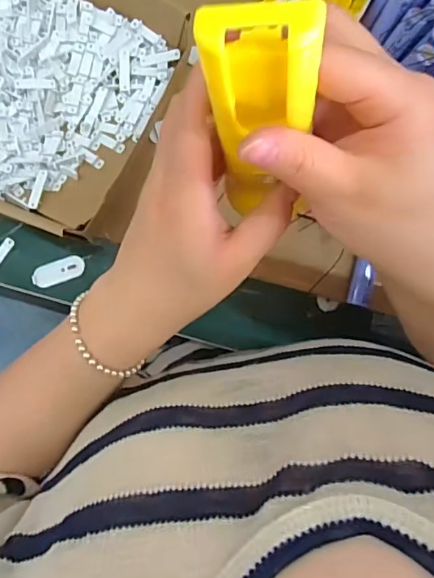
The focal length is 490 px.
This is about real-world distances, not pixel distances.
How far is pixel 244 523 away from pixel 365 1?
0.42 meters

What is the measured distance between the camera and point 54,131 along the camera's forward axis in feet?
1.44

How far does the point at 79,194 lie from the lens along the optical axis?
16.94 inches

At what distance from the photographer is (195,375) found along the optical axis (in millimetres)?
315

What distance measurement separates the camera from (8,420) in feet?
1.11

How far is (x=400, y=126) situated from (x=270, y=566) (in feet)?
0.58

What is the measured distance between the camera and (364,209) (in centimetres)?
21.1

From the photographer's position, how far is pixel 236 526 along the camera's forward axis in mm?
220

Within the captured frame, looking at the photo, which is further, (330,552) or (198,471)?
(198,471)

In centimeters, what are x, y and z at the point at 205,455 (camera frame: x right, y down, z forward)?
(-0.7, 8.2, 25.7)

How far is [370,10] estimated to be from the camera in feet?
1.41

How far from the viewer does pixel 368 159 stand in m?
0.20

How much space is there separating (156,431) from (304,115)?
177mm

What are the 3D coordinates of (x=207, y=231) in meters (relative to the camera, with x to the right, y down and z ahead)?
(-0.005, -0.029, 0.236)

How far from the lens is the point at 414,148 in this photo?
0.647 ft

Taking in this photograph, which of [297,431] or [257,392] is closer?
[297,431]

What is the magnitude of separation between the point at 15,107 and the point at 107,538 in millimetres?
369

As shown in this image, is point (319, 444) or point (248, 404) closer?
point (319, 444)

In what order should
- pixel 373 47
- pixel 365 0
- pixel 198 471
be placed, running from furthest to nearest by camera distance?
pixel 365 0
pixel 198 471
pixel 373 47

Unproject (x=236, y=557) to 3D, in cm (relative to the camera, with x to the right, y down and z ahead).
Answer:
(0.6, 10.4, 20.9)

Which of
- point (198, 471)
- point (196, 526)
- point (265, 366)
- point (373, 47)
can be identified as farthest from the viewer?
point (265, 366)

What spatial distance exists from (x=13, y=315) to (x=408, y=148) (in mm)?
508

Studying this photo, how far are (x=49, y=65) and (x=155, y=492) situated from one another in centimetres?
36.8
